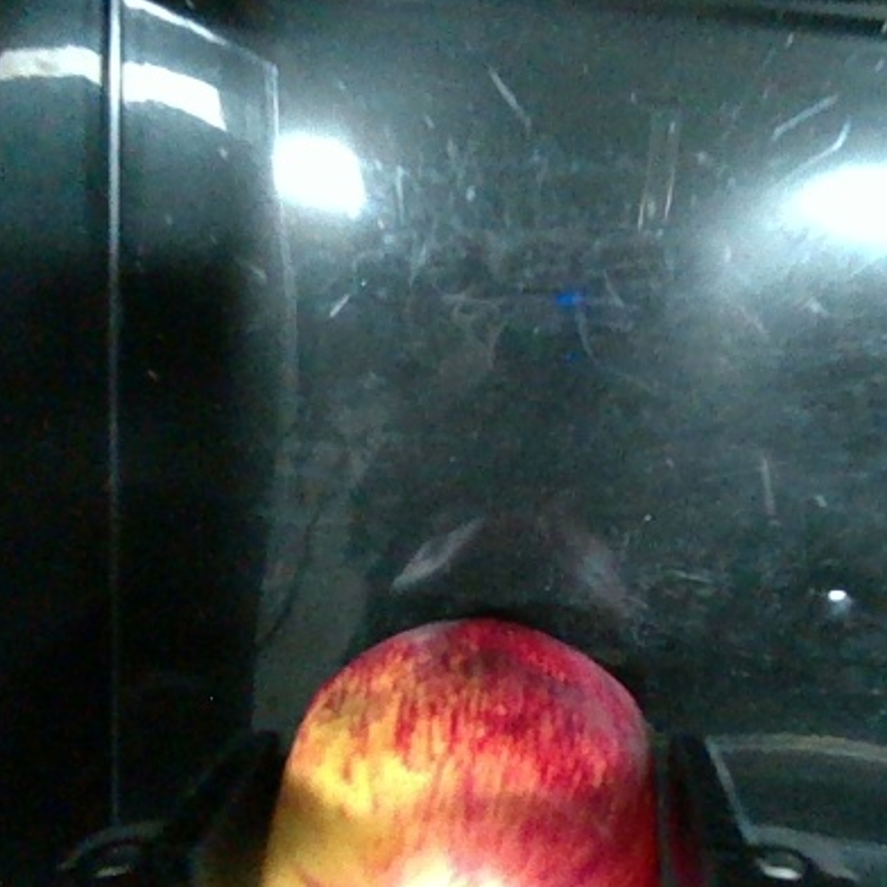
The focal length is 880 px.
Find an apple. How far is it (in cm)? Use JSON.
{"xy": [462, 856], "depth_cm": 11.8}
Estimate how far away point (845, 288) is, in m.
0.158
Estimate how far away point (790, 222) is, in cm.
15.6
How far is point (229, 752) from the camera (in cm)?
14.7
